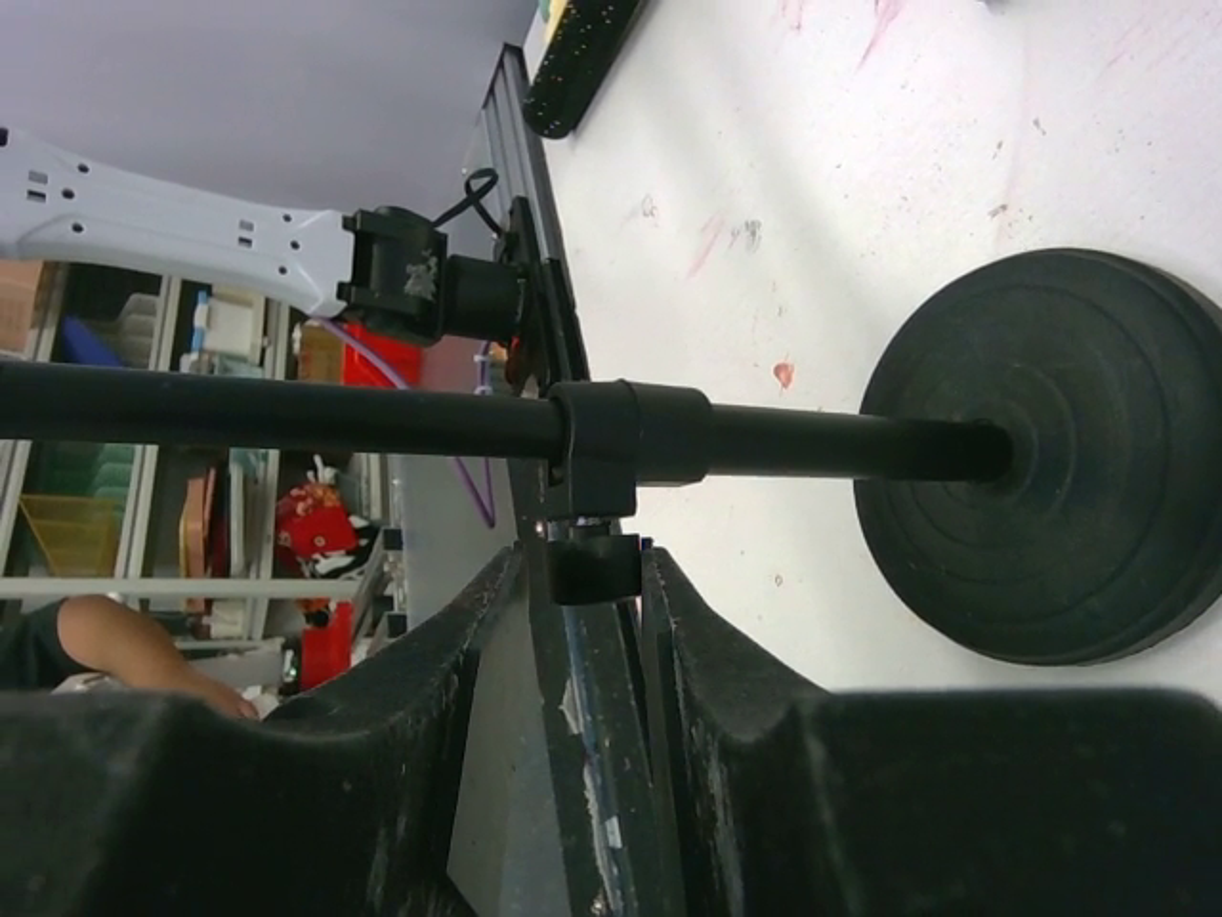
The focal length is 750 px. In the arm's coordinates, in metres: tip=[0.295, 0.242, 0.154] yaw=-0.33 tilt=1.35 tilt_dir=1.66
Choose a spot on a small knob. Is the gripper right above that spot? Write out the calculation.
Small knob: pixel (596, 568)
Going straight down, the gripper lands at: (585, 561)
Error right in the picture ≈ 0.006 m
Error up in the picture ≈ -0.002 m
Picture right, in the arm's axes = (cos(yaw), sin(yaw)) = (cos(-0.33), sin(-0.33)) = (0.946, -0.324)
Picture up, in the arm's axes = (-sin(yaw), cos(yaw)) = (0.324, 0.946)
Move = error right × picture right + error up × picture up = 0.006 × (0.946, -0.324) + (-0.002) × (0.324, 0.946) = (0.005, -0.004) m
Goal = tip + move = (0.295, 0.242) + (0.005, -0.004) = (0.300, 0.238) m
Length of the move = √(0.005² + (-0.004)²) = 0.006 m
Lined up (within 0.02 m)? 0.006 < 0.02, so yes
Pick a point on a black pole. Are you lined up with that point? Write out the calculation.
Black pole: pixel (287, 413)
Going straight down, the gripper lands at: (585, 561)
Error right in the picture ≈ 0.003 m
Error up in the picture ≈ 0.021 m
Picture right, in the arm's axes = (cos(yaw), sin(yaw)) = (cos(-0.33), sin(-0.33)) = (0.946, -0.324)
Picture up, in the arm's axes = (-sin(yaw), cos(yaw)) = (0.324, 0.946)
Move = error right × picture right + error up × picture up = 0.003 × (0.946, -0.324) + 0.021 × (0.324, 0.946) = (0.010, 0.019) m
Goal = tip + move = (0.295, 0.242) + (0.010, 0.019) = (0.305, 0.261) m
Length of the move = √(0.010² + 0.019²) = 0.021 m
Lined up (within 0.02 m)? 0.021 ≥ 0.02, so no
